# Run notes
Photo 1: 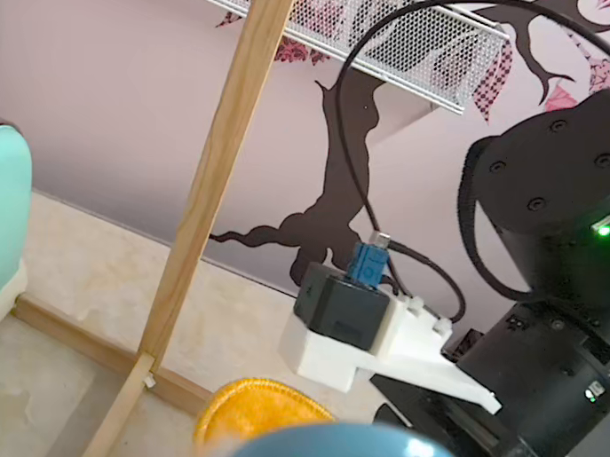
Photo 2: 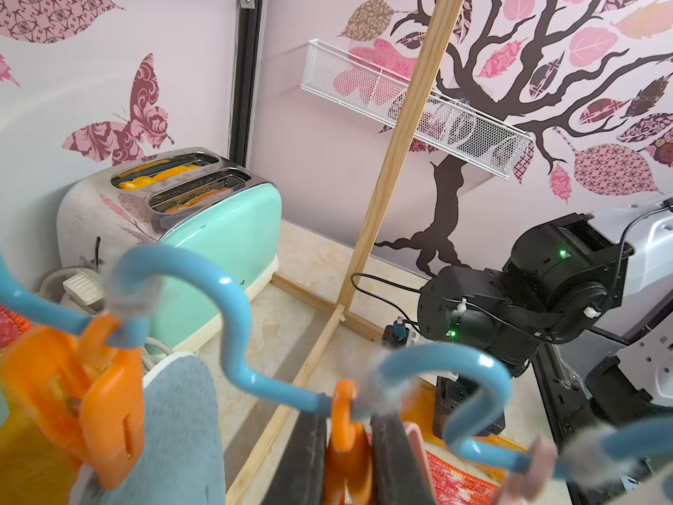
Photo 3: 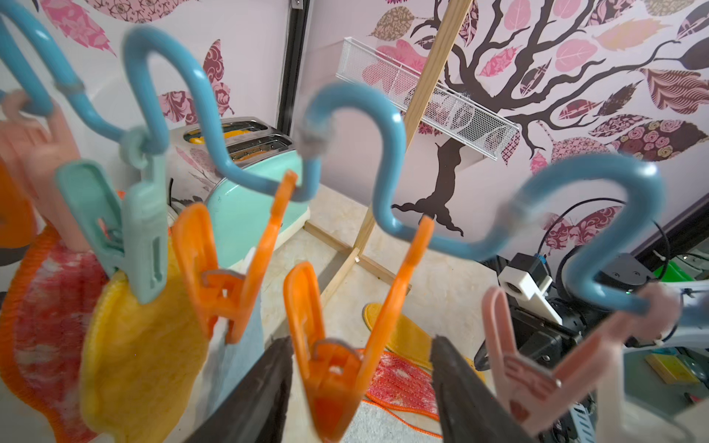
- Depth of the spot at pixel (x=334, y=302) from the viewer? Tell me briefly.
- Around 472 mm.
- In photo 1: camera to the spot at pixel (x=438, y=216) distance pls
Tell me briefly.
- Roughly 786 mm.
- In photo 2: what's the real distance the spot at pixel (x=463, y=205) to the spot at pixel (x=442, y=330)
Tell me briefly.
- Looks like 468 mm.
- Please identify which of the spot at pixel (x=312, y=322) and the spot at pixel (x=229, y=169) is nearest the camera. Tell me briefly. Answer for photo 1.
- The spot at pixel (x=312, y=322).
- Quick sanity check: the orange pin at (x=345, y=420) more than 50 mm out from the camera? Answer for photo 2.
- Yes.
